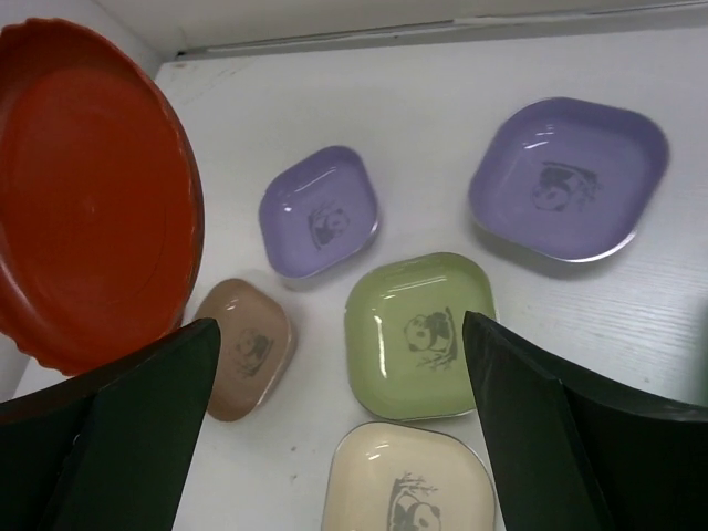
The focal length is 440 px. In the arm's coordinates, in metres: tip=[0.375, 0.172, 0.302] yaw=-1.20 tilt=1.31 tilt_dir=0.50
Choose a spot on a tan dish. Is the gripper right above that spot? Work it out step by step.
Tan dish: pixel (259, 342)
Where the gripper would land: (488, 403)
Error right in the picture: about -0.247 m
Error up in the picture: about 0.081 m
Picture right, in the arm's axes = (cos(yaw), sin(yaw)) = (cos(-1.20), sin(-1.20)) = (0.362, -0.932)
Picture up, in the arm's axes = (-sin(yaw), cos(yaw)) = (0.932, 0.362)
Move = error right * picture right + error up * picture up = -0.247 * (0.362, -0.932) + 0.081 * (0.932, 0.362) = (-0.014, 0.260) m
Target = tip + move = (0.375, 0.172) + (-0.014, 0.260) = (0.361, 0.432) m
Distance to move = sqrt((-0.014)^2 + 0.260^2) = 0.260 m
Lined up (within 0.02 m)? 0.260 >= 0.02, so no
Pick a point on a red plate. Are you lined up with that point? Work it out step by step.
Red plate: pixel (102, 210)
Where the gripper would land: (488, 403)
Error right in the picture: about -0.135 m
Error up in the picture: about 0.076 m
Picture right, in the arm's axes = (cos(yaw), sin(yaw)) = (cos(-1.20), sin(-1.20)) = (0.362, -0.932)
Picture up, in the arm's axes = (-sin(yaw), cos(yaw)) = (0.932, 0.362)
Move = error right * picture right + error up * picture up = -0.135 * (0.362, -0.932) + 0.076 * (0.932, 0.362) = (0.022, 0.153) m
Target = tip + move = (0.375, 0.172) + (0.022, 0.153) = (0.397, 0.325) m
Distance to move = sqrt(0.022^2 + 0.153^2) = 0.155 m
Lined up (within 0.02 m)? 0.155 >= 0.02, so no
